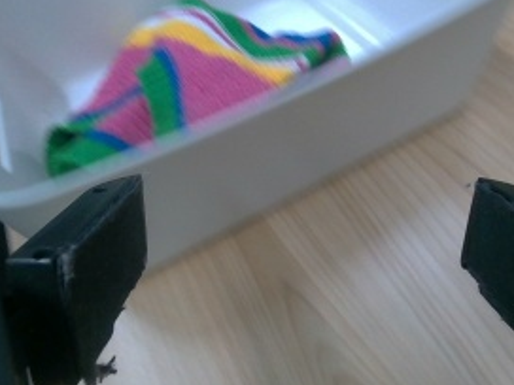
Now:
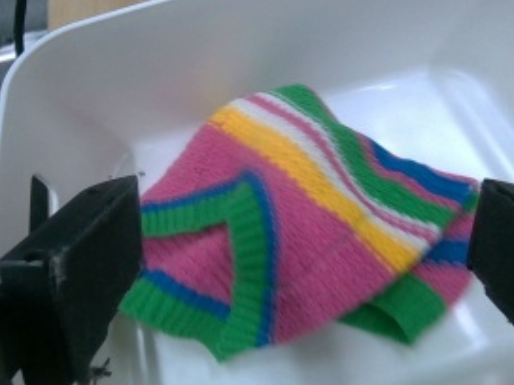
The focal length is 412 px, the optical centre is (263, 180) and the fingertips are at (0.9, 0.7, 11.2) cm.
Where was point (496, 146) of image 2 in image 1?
[358, 27]
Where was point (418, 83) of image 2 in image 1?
[293, 2]
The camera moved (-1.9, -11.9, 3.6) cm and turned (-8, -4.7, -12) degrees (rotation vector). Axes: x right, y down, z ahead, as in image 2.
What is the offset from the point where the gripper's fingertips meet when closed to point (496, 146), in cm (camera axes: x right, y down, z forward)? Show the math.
In image 1: (358, 27)
Lens distortion: small
Corrected for the turn = (358, 27) rotated by (8, 4.7, 12) degrees = (440, -18)
Parallax in y = -18 - 146 = -164 px
Pixels from centre = -18 - 180 = -198 px
Depth = (focal length * move down - pixels from centre * move ahead) / parallax = (412 * (-11.9) - (-198) * 3.6) / (-164) = (-4902.8 - (-712.8)) / (-164) = -4190 / (-164) = 25.5 cm
Right of the camera = (x - centre x) * depth / focal length = (496 - 263) * 25.5 / 412 = 14.4 cm
Down from the camera = (y - centre y) * depth / focal length = (146 - 180) * 25.5 / 412 = -2.1 cm
Offset = (right, down, depth) - fingertips = (14.4, -2.1, 25.5) - (0.9, 0.7, 11.2) = (13.5, -2.8, 14.3) cm
Would closing now pinch that exact spot? no
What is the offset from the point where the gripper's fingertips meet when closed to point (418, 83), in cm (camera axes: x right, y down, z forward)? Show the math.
In image 1: (293, 2)
Lens distortion: small
Corrected for the turn = (293, 2) rotated by (8, 4.7, 12) degrees = (377, -59)
Parallax in y = -59 - 83 = -142 px
Pixels from centre = -59 - 180 = -239 px
Depth = (focal length * move down - pixels from centre * move ahead) / parallax = (412 * (-11.9) - (-239) * 3.6) / (-142) = (-4902.8 - (-860.4)) / (-142) = -4042.4 / (-142) = 28.5 cm
Right of the camera = (x - centre x) * depth / focal length = (418 - 263) * 28.5 / 412 = 10.7 cm
Down from the camera = (y - centre y) * depth / focal length = (83 - 180) * 28.5 / 412 = -6.7 cm
Offset = (right, down, depth) - fingertips = (10.7, -6.7, 28.5) - (0.9, 0.7, 11.2) = (9.8, -7.4, 17.3) cm
Would closing now pinch that exact spot? no
